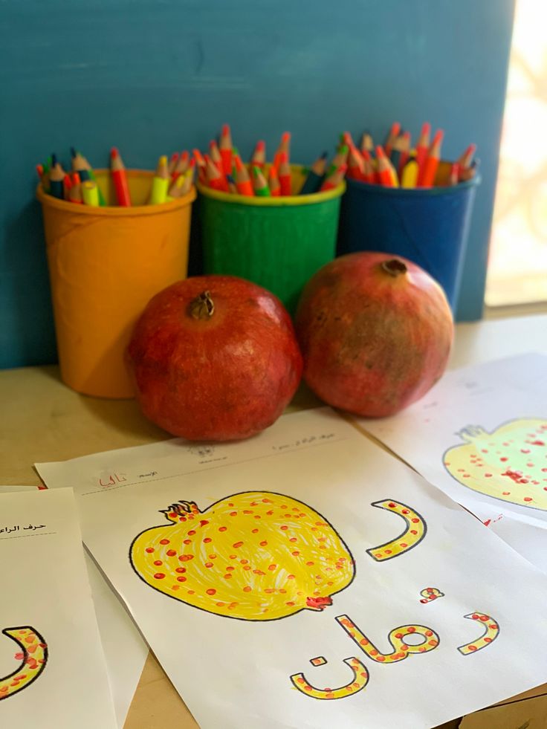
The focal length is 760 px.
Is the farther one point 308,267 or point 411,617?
point 308,267

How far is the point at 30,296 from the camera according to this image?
701mm

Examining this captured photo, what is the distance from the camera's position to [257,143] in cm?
72

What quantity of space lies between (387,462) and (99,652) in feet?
0.87

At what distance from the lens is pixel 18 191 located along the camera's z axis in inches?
26.0

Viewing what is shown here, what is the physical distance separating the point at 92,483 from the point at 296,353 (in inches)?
7.2

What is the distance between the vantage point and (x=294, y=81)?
0.71 m

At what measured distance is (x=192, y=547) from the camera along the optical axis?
478mm

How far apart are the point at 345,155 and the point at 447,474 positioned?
0.30 meters

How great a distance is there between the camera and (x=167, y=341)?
1.85 ft

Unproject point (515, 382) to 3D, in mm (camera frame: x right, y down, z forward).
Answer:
(226, 17, 712)

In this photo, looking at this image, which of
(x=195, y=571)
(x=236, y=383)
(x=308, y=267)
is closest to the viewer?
(x=195, y=571)

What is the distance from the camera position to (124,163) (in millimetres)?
683

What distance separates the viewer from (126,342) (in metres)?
0.65

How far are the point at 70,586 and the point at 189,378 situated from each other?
6.9 inches

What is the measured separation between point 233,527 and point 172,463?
0.09 meters

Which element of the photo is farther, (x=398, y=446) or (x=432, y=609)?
(x=398, y=446)

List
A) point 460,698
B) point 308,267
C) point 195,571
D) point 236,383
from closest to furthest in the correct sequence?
1. point 460,698
2. point 195,571
3. point 236,383
4. point 308,267

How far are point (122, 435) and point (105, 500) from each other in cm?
10

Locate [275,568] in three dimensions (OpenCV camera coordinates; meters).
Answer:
(0.00, 0.12, 0.46)

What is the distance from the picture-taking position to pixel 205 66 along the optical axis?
0.68 meters

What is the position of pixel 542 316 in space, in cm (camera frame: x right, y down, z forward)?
(31, -5, 88)

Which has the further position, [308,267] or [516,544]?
[308,267]
